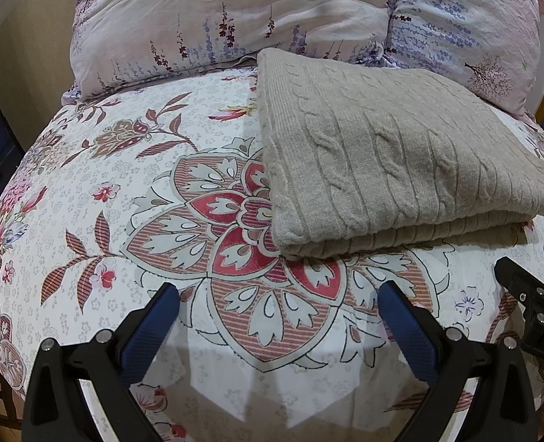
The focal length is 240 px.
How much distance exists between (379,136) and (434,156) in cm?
3.0

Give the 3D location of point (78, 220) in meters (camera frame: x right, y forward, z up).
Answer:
(-0.157, 0.147, 0.000)

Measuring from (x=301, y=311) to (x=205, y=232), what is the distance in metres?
0.070

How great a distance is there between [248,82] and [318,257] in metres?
0.236

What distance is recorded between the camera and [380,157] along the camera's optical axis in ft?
0.324

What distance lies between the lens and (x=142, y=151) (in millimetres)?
187

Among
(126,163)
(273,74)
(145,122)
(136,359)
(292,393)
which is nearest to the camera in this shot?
(136,359)

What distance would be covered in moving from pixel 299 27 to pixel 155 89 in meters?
0.212

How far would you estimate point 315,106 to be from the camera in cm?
11.1

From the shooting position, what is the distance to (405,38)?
253 millimetres

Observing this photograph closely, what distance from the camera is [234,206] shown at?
145 millimetres

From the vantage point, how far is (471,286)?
104 mm

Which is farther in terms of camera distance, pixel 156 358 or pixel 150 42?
pixel 150 42

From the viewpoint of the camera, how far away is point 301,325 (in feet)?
0.339

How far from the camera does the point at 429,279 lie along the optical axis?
0.361 feet

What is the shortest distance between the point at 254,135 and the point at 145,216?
0.104 metres

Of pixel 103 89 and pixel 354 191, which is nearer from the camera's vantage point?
pixel 354 191

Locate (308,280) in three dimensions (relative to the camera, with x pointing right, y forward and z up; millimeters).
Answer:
(18, 116, -30)

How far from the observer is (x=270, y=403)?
83mm

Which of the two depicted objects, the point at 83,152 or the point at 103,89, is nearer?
the point at 83,152

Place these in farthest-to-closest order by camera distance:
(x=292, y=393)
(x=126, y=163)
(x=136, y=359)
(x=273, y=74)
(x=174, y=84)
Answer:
(x=174, y=84) → (x=126, y=163) → (x=273, y=74) → (x=292, y=393) → (x=136, y=359)

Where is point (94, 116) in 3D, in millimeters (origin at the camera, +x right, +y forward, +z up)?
(-260, 252, 152)

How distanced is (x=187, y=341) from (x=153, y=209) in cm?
9.0
